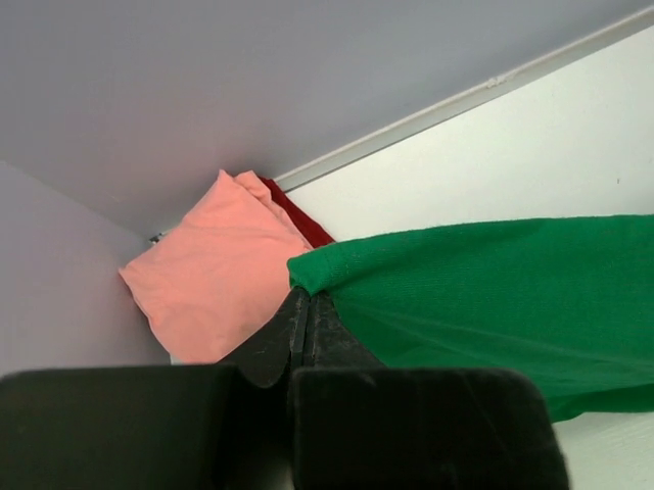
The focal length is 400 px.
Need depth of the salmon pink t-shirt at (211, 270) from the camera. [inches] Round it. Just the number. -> 21
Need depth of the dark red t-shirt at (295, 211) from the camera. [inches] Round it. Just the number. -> 23
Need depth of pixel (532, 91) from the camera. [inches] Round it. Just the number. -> 22
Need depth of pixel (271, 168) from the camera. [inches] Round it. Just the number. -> 25
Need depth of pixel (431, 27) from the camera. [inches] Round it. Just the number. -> 20
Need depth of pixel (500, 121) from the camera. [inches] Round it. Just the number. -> 22
